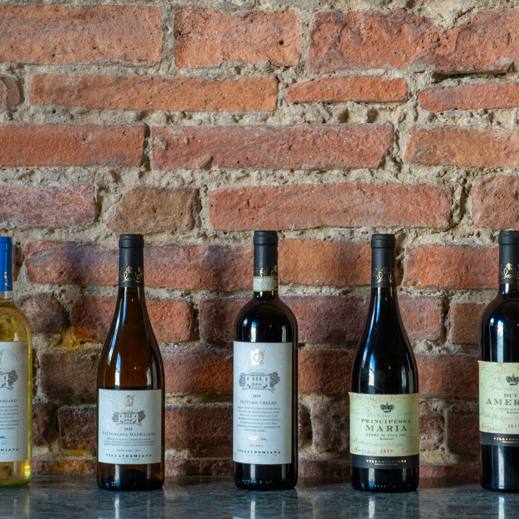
How far does the camera sit from the white wine bottle at [130, 385]?
A: 124 centimeters
B: 30 centimeters
C: 61 centimeters
D: 15 centimeters
A
How far off is the dark glass wine bottle at [266, 380] from whoever took this picture?
A: 118 centimeters
B: 321 centimeters
C: 195 centimeters
D: 72 centimeters
A
What's the depth of the spot at pixel [511, 80] in this frame?
A: 129 centimeters
B: 74 centimeters
A
